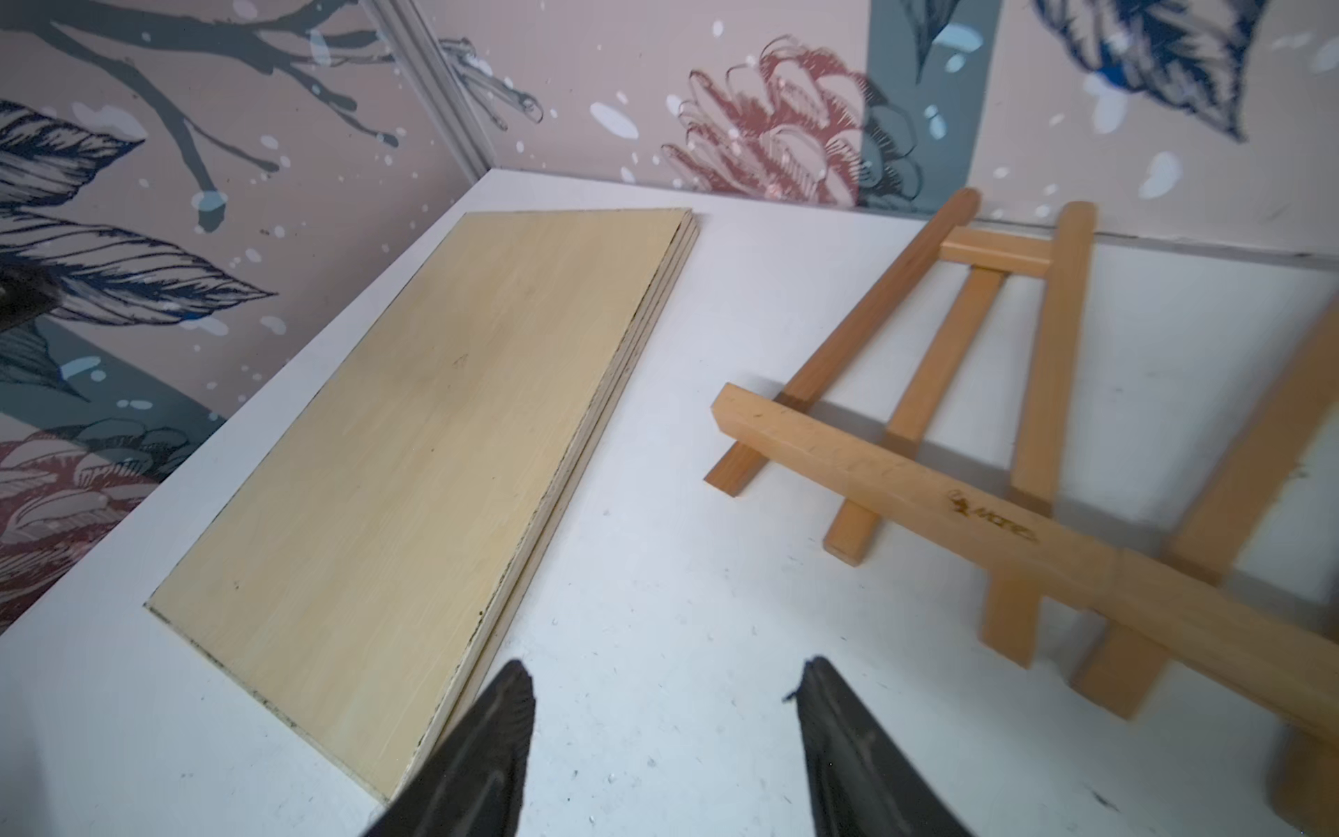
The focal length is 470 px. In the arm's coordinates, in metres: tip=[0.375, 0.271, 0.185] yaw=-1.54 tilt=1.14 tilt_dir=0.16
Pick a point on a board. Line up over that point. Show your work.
Board: at (341, 585)
Where the gripper would land: (764, 754)
Offset right in the image ≈ -0.282 m
Offset up in the image ≈ 0.092 m
Image right, in the arm's axes = (cos(yaw), sin(yaw)) = (cos(-1.54), sin(-1.54)) = (0.031, -1.000)
Image up, in the arm's axes = (-sin(yaw), cos(yaw)) = (1.000, 0.031)
Move = offset right × image right + offset up × image up = -0.282 × (0.031, -1.000) + 0.092 × (1.000, 0.031) = (0.083, 0.285) m
New position = tip + move = (0.375, 0.271) + (0.083, 0.285) = (0.458, 0.556) m
Length of the move = √(0.083² + 0.285²) = 0.297 m
Lined up before moving (within 0.02 m)? 0.297 ≥ 0.02, so no
